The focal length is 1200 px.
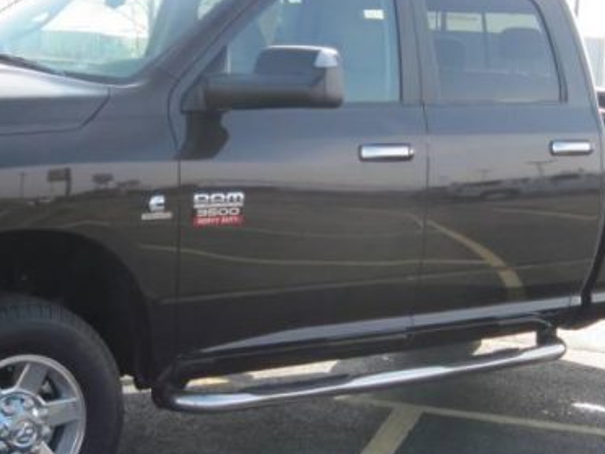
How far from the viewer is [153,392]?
4314 millimetres

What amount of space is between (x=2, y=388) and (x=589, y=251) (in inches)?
114

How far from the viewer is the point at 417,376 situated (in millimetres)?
4850

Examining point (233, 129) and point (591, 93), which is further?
point (591, 93)

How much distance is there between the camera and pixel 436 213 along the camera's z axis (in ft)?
16.1

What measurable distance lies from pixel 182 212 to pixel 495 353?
1.79m

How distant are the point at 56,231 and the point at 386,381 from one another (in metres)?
1.50

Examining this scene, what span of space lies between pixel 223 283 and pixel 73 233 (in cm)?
65

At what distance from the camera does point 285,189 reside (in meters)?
4.41

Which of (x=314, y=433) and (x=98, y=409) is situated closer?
(x=98, y=409)

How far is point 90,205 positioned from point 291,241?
860 mm

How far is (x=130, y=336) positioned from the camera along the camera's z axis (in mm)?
4345

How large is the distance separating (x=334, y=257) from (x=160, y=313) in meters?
0.76

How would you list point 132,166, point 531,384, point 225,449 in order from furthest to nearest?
1. point 531,384
2. point 225,449
3. point 132,166

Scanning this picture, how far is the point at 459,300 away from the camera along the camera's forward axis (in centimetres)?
515

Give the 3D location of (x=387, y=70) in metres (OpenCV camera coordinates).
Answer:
(0.34, -0.63, 4.87)

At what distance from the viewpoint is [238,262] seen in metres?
4.37

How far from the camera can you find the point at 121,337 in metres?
4.40

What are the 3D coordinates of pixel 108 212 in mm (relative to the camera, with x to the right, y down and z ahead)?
(-651, -49, 3984)

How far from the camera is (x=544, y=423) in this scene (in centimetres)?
586

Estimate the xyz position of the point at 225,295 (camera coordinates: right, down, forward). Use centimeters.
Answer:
(-28, 25, 437)

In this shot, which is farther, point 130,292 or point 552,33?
point 552,33

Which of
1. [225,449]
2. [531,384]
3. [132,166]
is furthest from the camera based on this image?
[531,384]
